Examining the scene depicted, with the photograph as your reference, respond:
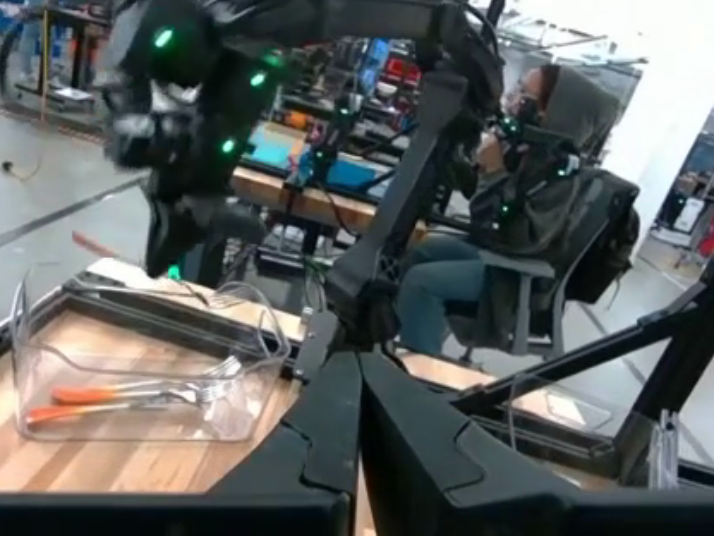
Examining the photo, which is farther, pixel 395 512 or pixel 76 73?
pixel 76 73

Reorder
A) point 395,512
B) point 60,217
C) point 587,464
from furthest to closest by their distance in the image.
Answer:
point 60,217
point 587,464
point 395,512

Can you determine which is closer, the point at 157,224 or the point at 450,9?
the point at 157,224

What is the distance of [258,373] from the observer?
652mm

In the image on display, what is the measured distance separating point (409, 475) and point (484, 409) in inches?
25.95

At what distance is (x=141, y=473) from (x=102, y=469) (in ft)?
0.112

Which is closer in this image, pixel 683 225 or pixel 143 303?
pixel 143 303

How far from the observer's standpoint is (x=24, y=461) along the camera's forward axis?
0.445m

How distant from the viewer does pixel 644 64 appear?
4.860m

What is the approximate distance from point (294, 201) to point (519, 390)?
116.2 cm

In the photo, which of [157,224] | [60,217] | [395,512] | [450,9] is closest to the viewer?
[395,512]

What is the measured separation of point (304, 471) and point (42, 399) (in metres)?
0.553

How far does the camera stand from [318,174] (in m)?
1.827

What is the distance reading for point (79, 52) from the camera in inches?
200.78

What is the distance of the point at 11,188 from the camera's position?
334.8 cm

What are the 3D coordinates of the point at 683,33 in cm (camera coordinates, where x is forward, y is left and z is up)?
(471.4, -260.8, 187.6)

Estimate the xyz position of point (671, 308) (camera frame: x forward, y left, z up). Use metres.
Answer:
(0.648, -0.350, -0.046)

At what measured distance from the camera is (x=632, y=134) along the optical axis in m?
4.926

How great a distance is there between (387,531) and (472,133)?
0.589m

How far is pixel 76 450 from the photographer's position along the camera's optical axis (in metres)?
0.476

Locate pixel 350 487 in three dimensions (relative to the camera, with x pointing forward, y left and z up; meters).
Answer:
(0.060, 0.001, -0.024)

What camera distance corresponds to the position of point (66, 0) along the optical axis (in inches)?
189.63

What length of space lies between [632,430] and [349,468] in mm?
716
